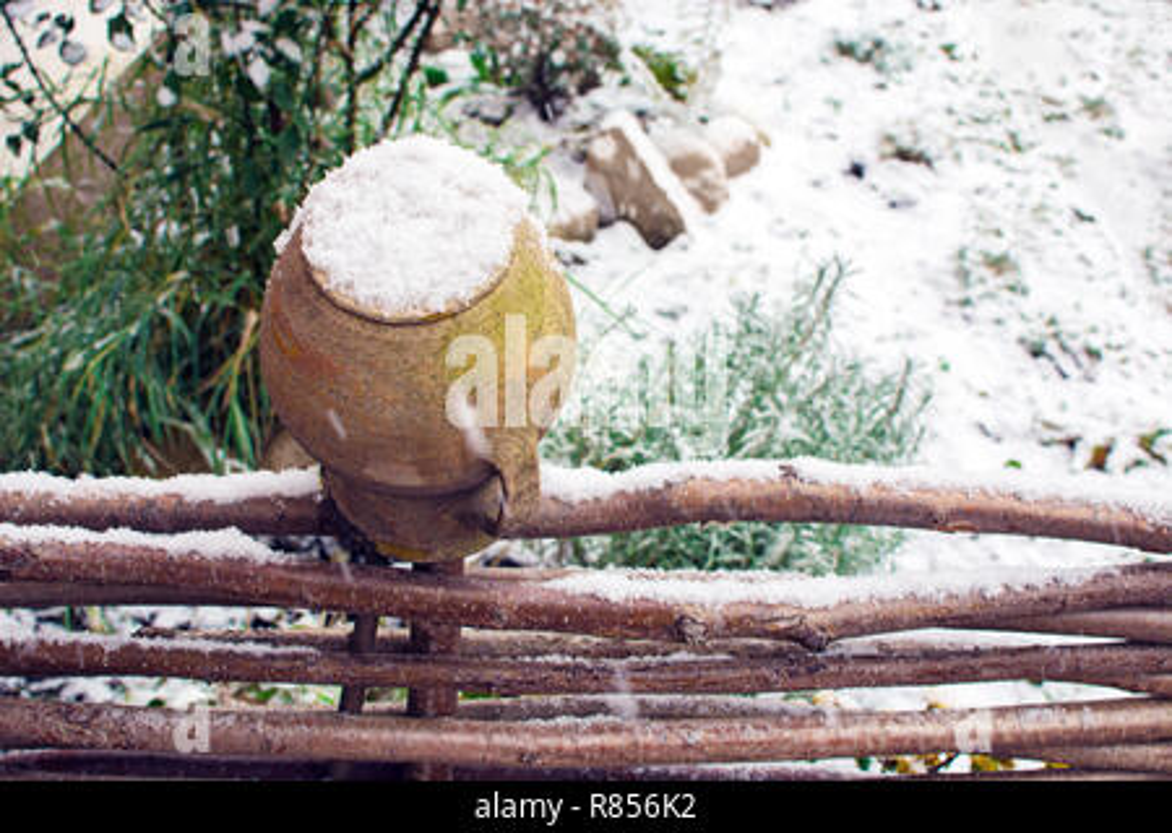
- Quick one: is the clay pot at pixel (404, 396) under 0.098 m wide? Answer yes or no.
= No
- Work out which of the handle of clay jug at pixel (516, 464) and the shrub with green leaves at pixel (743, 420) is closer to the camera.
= handle of clay jug
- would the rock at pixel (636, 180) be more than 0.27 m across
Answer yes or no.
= No
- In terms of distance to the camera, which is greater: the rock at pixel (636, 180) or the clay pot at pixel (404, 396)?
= rock
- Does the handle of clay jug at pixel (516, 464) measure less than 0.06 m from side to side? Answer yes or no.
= Yes
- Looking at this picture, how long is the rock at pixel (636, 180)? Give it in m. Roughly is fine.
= 0.2
